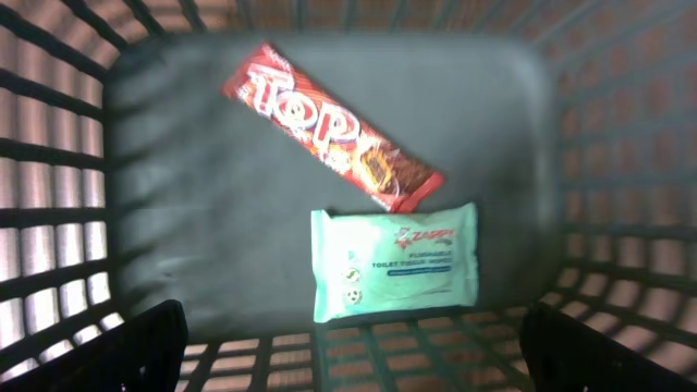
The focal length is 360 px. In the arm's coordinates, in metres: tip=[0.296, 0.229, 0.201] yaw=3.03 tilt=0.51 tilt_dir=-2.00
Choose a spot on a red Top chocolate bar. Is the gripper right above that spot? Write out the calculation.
Red Top chocolate bar: at (267, 83)
Spot straight below the gripper: (308, 246)
Offset right in the image ≈ -0.032 m
Offset up in the image ≈ 0.122 m
Image right, in the arm's axes = (cos(yaw), sin(yaw)) = (cos(3.03), sin(3.03)) = (-0.994, 0.111)
Image up, in the arm's axes = (-sin(yaw), cos(yaw)) = (-0.111, -0.994)
Move = offset right × image right + offset up × image up = -0.032 × (-0.994, 0.111) + 0.122 × (-0.111, -0.994) = (0.018, -0.125) m
Goal = tip + move = (0.296, 0.229) + (0.018, -0.125) = (0.314, 0.104) m
Distance to move = √(0.018² + (-0.125)²) = 0.126 m
Lined up (within 0.02 m)? 0.126 ≥ 0.02, so no
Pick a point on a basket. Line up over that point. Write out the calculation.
Basket: at (611, 45)
Spot straight below the gripper: (308, 246)
Offset right in the image ≈ 0.201 m
Offset up in the image ≈ 0.143 m
Image right, in the arm's axes = (cos(yaw), sin(yaw)) = (cos(3.03), sin(3.03)) = (-0.994, 0.111)
Image up, in the arm's axes = (-sin(yaw), cos(yaw)) = (-0.111, -0.994)
Move = offset right × image right + offset up × image up = 0.201 × (-0.994, 0.111) + 0.143 × (-0.111, -0.994) = (-0.216, -0.120) m
Goal = tip + move = (0.296, 0.229) + (-0.216, -0.120) = (0.080, 0.109) m
Distance to move = √((-0.216)² + (-0.120)²) = 0.247 m
Lined up before the move (within 0.02 m)? 0.247 ≥ 0.02, so no
